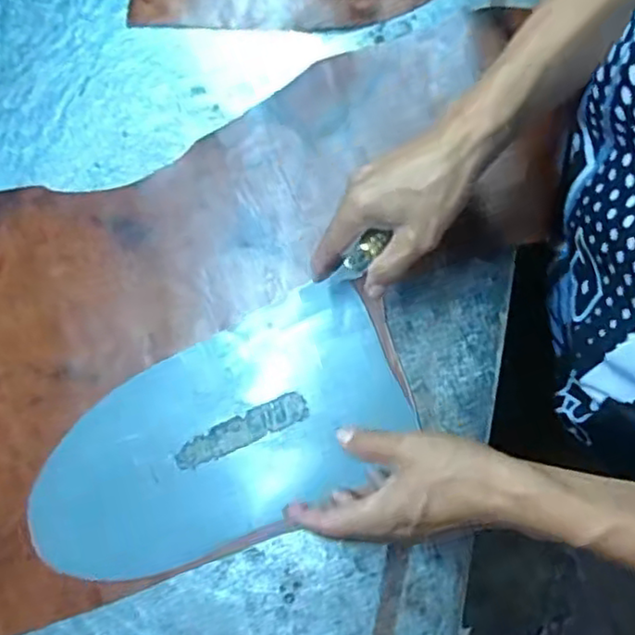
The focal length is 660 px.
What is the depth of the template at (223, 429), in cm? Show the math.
Endpoints: (28, 529), (389, 361)
Actual size ≈ 31.2 cm
Size in the image = √((389 − 28)² + (529 − 361)²) = 398 px
Depth = focal length × actual size / size in the image = 660 × 31.2 / 398 = 51.7 cm
